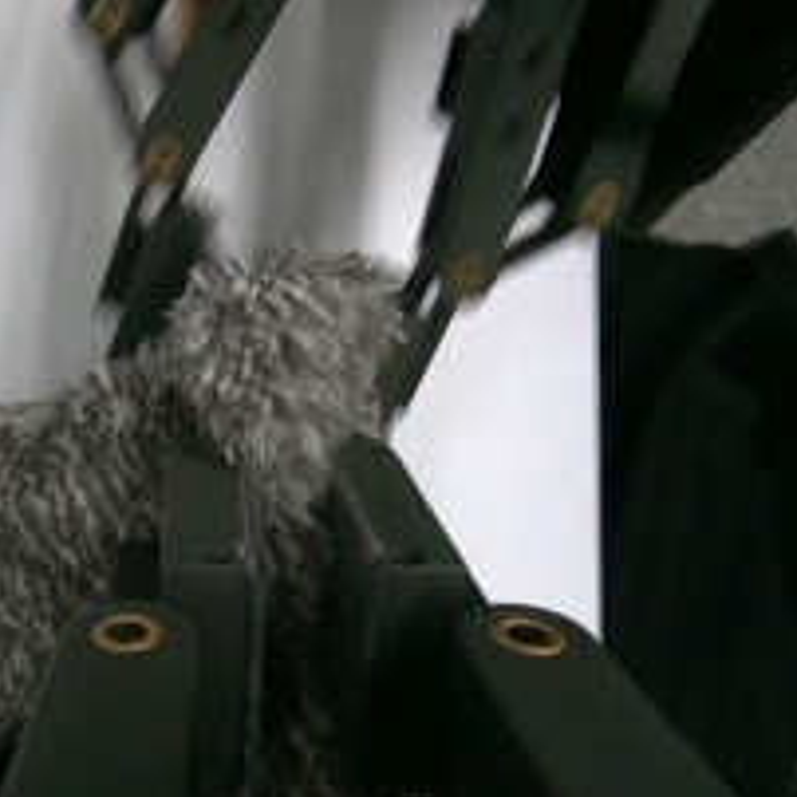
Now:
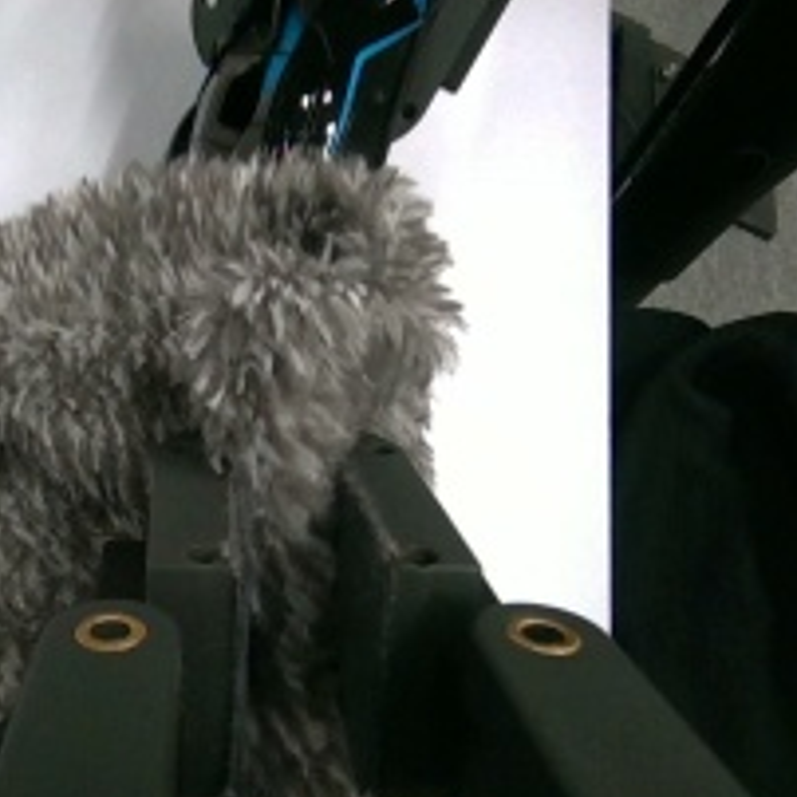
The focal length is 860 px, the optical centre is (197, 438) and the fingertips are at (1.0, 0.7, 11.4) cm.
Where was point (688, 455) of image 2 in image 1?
[710, 463]
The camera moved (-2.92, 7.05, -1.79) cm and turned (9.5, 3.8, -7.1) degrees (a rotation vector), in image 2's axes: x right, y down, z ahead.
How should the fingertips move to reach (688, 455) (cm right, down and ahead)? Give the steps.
Same point in image 1: (710, 463)
Lens distortion: small
Without the rotation = (710, 463) rotated by (-9.5, -3.8, 7.1) degrees = (631, 664)
Shift in y = 664 - 455 = 209 px
Pixels from centre = 664 - 438 = 226 px
Depth = (focal length * move down - pixels from centre * move ahead) / shift = (860 * 7.05 - 226 * (-1.79)) / 209 = (6063 - (-404.54)) / 209 = 6467.54 / 209 = 30.9 cm
Right of the camera ~ 17.8 cm
Down from the camera ~ 0.6 cm
From the fingertips = (right, down, depth) - fingertips = (17.8, 0.6, 30.9) - (1.0, 0.7, 11.4) = (16.8, -0.1, 19.5) cm
Between the fingers? no
